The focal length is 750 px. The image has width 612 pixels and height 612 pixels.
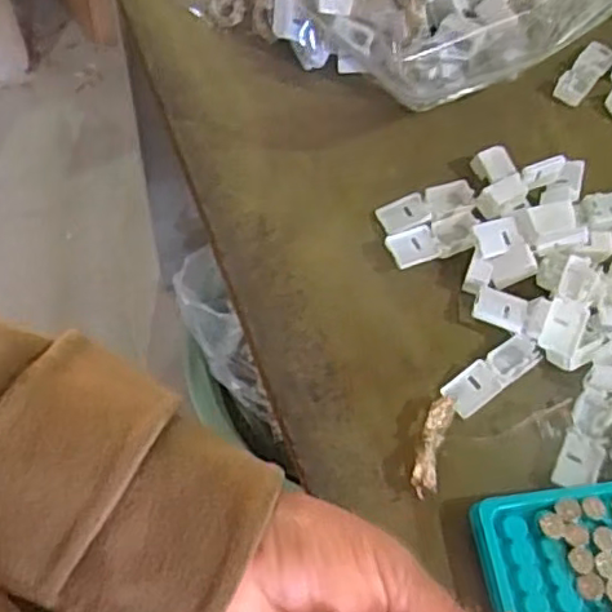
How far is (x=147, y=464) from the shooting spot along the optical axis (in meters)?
0.255

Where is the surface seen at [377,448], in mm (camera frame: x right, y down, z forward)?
(35, 70, 363)

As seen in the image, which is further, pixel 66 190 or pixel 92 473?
pixel 66 190

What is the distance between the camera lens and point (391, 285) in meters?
0.406

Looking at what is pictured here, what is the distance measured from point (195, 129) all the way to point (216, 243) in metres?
0.076

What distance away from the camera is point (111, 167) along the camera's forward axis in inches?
49.34

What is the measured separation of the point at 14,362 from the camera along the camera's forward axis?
0.882 feet

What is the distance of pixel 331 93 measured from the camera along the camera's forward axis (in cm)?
45.5

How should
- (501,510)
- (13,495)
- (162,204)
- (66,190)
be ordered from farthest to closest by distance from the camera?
(66,190) → (162,204) → (501,510) → (13,495)

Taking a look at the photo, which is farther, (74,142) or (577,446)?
(74,142)

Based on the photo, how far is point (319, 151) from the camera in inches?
17.15

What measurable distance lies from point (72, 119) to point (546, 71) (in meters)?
0.991

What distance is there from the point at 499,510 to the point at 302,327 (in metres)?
0.131

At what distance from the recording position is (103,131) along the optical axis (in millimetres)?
1281

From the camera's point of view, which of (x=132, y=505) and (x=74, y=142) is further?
(x=74, y=142)

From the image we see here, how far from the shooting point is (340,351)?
38.6cm

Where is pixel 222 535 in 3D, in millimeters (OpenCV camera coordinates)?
(-28, 76, 246)

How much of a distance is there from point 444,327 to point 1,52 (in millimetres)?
1080

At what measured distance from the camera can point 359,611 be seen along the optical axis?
9.73 inches

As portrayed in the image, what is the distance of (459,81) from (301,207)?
0.104 metres

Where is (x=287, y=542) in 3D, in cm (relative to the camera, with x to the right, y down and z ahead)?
(-0.6, 8.1, 25.1)

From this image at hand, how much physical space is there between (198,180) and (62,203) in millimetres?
908

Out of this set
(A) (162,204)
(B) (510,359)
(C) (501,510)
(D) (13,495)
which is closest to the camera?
(D) (13,495)
